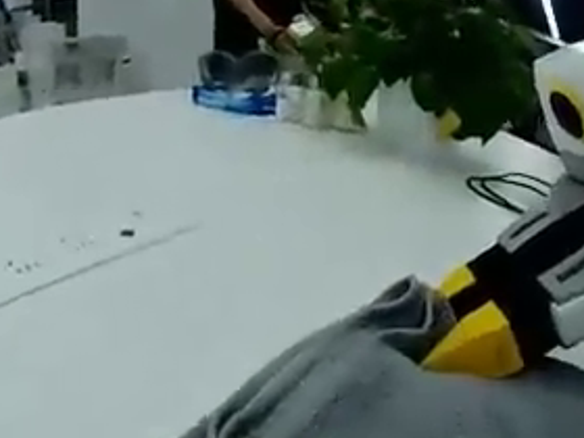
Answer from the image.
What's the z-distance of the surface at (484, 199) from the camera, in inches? The depth is 21.9 in.
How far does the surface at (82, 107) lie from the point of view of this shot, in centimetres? Roughly 76.0 cm from the viewpoint.
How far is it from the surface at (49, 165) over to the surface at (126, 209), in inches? Approximately 6.6 in.
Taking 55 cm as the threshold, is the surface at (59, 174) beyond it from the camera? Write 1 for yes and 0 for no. 0
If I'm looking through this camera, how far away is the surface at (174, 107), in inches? It's roughly 31.1 in from the lens.
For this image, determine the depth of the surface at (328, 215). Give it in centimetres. Maybe 38.2 cm.
